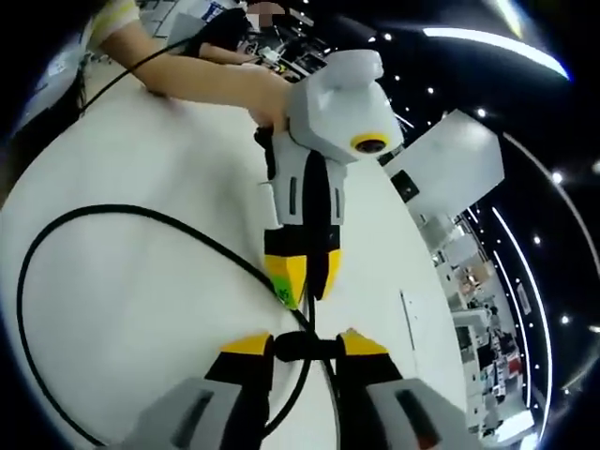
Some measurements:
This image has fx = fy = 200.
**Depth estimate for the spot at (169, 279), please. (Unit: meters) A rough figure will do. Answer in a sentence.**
It's about 0.11 m away.

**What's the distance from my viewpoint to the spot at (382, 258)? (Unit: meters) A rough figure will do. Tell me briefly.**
Roughly 0.36 m.

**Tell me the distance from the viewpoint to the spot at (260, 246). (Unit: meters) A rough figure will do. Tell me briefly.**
Roughly 0.18 m from the viewpoint.

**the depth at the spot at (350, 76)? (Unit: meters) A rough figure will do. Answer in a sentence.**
It's 0.09 m away.

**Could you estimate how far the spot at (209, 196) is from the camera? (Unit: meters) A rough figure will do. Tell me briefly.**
About 0.17 m from the camera.

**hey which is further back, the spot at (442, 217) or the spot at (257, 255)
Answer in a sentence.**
The spot at (442, 217) is the more distant one.

